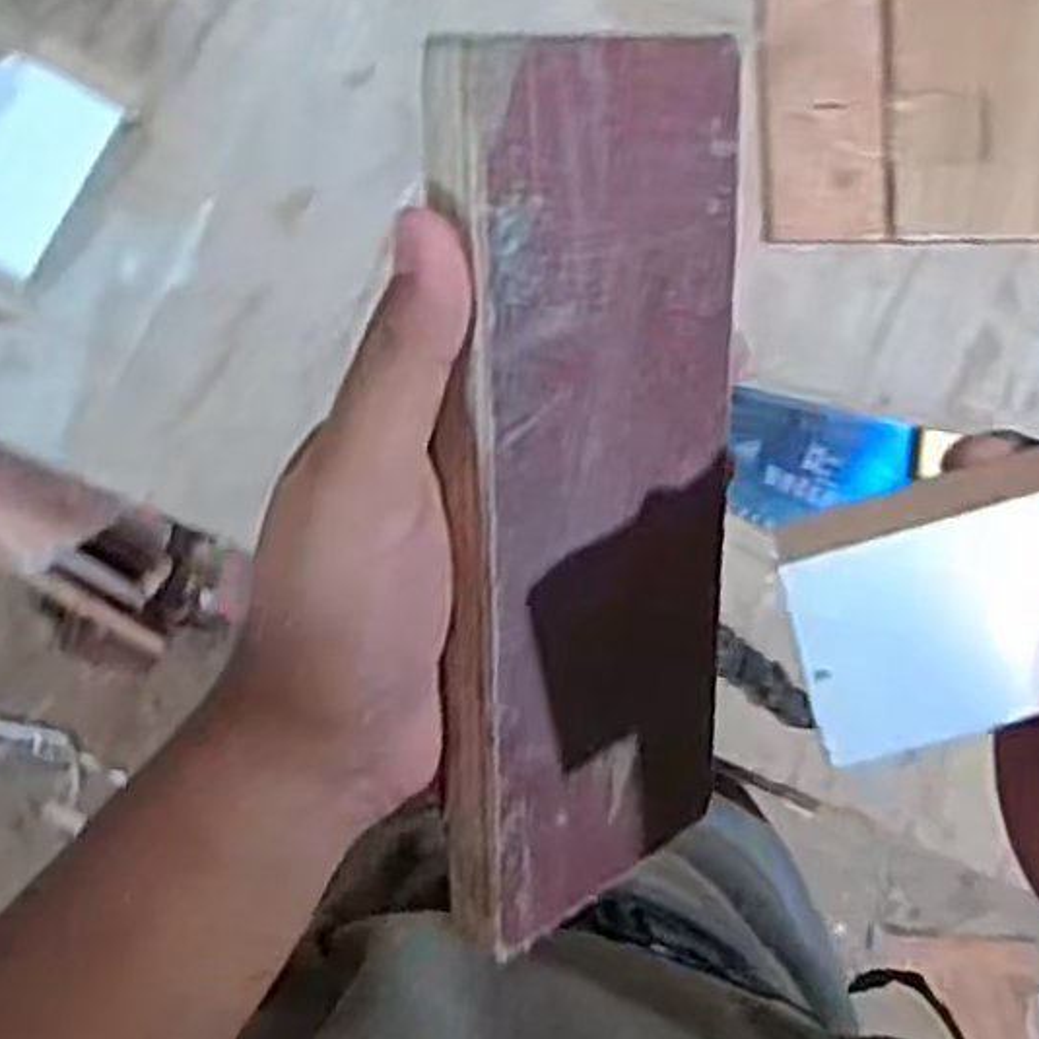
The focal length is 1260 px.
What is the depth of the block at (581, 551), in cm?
30.6
